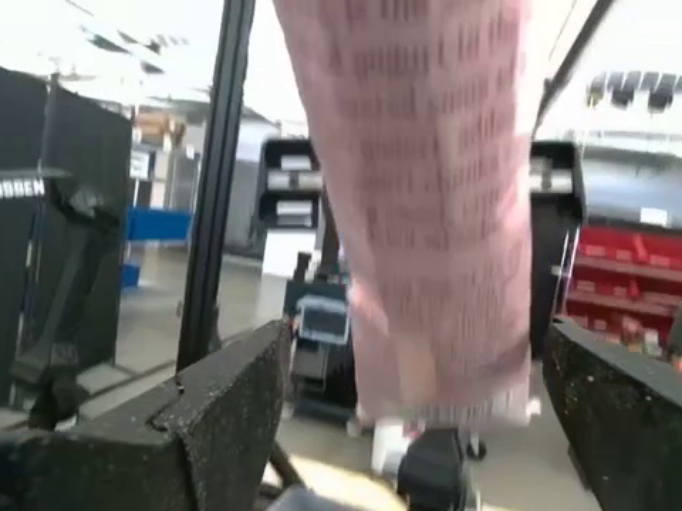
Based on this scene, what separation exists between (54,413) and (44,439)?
2.736 ft

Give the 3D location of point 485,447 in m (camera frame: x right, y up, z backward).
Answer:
(0.878, -1.168, -2.710)

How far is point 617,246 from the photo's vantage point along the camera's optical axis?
3.722 meters

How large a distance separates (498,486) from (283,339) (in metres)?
2.651

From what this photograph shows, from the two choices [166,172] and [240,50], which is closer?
[240,50]

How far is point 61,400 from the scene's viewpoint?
71.7 centimetres

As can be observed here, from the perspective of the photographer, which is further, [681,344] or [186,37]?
[186,37]

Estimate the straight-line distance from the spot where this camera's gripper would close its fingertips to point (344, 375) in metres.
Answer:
2.815

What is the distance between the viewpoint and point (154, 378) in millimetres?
3107

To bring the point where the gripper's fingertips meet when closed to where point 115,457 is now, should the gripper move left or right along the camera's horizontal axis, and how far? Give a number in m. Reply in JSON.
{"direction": "left", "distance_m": 0.040}

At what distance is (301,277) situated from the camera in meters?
2.799

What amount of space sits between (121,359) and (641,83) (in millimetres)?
4536

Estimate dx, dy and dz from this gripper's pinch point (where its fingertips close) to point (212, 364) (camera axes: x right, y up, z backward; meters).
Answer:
(-0.040, 0.000, 0.027)

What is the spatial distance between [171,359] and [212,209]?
121.37 inches

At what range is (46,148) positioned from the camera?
7.889 ft

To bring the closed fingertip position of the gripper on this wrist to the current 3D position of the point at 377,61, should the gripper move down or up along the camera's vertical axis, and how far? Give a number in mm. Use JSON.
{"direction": "up", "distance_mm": 52}

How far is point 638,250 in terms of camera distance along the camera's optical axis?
12.005 feet

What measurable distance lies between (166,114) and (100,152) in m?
1.467

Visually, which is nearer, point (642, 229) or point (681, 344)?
point (681, 344)

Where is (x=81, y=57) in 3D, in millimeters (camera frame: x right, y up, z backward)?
(-2080, 1597, -3806)

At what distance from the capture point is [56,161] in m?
2.495

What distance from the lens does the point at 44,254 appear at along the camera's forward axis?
2.502 meters

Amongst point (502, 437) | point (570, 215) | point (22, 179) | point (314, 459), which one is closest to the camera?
point (570, 215)

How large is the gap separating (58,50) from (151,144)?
0.917 metres

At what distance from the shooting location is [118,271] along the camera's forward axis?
319.2 cm

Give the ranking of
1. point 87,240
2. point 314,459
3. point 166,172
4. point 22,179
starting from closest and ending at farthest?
1. point 22,179
2. point 87,240
3. point 314,459
4. point 166,172

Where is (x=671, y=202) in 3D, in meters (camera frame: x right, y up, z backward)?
(3.000, 0.483, -3.950)
